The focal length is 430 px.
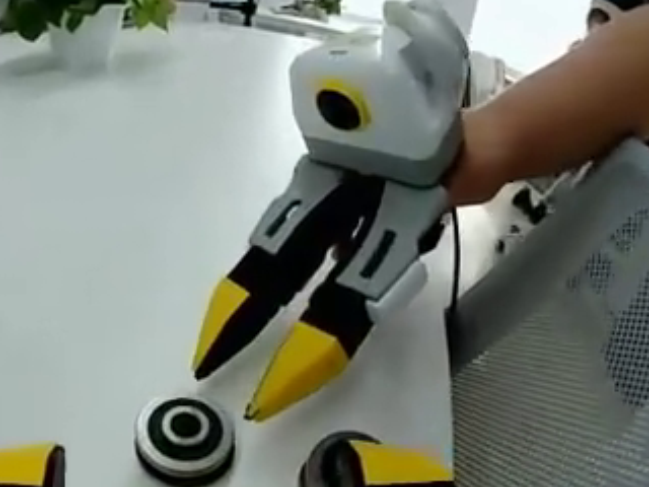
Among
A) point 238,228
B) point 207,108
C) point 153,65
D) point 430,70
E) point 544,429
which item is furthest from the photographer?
point 153,65

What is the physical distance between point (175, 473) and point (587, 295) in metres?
0.248

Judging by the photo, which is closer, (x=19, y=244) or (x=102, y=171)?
(x=19, y=244)

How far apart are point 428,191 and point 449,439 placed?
0.436 ft

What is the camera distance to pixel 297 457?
184 millimetres

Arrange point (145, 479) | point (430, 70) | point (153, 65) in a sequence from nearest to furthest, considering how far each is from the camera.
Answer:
point (145, 479)
point (430, 70)
point (153, 65)

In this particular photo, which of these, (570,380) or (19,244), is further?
(19,244)

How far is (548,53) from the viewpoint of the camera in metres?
4.626

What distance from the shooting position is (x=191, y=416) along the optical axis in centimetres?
16.4

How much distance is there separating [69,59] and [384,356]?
0.746m

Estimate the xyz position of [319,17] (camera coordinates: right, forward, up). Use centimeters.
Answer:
(4.9, 357.1, 205.5)

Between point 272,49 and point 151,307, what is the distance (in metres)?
1.129

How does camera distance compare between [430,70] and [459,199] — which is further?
[459,199]

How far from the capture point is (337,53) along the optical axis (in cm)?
17.2

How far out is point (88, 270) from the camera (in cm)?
24.2

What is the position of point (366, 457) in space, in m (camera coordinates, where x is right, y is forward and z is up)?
(0.013, 0.099, -0.053)

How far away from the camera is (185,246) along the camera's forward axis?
0.961ft

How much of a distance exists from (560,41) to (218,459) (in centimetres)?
602.4

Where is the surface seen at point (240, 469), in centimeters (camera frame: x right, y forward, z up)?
(-3.3, 16.9, -10.0)

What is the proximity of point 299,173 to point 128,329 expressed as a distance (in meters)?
0.128

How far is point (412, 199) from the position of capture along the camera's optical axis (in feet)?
0.658

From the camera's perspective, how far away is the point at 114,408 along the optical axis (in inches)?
6.79

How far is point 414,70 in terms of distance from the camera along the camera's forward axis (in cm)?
17.1
